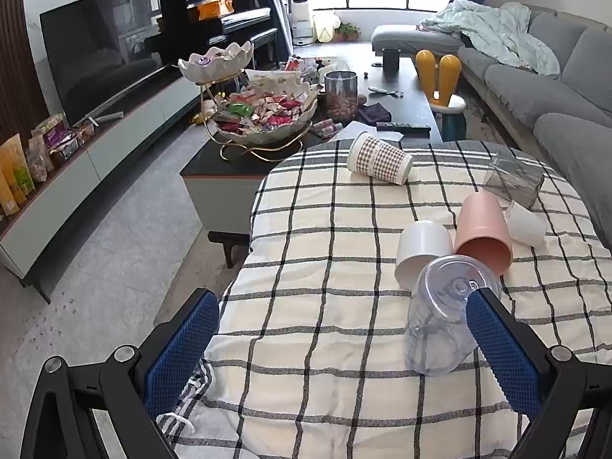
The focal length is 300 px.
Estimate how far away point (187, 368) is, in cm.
7.3
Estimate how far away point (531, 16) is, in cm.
183.9
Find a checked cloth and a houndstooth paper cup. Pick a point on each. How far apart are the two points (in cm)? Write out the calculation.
Checked cloth: at (303, 397), depth ≈ 24.2 cm
Houndstooth paper cup: at (371, 157), depth ≈ 46.3 cm
Gap across the image ≈ 27.1 cm
Depth gap = 46.3 - 24.2 = 22.1 cm
Distance = √(gap across the image² + depth gap²) = √(27.1² + 22.1²) = 35.0 cm
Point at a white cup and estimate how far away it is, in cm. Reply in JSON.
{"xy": [425, 240], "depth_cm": 31.3}
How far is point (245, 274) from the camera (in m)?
0.359
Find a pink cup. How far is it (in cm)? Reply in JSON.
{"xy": [488, 236], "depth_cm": 29.9}
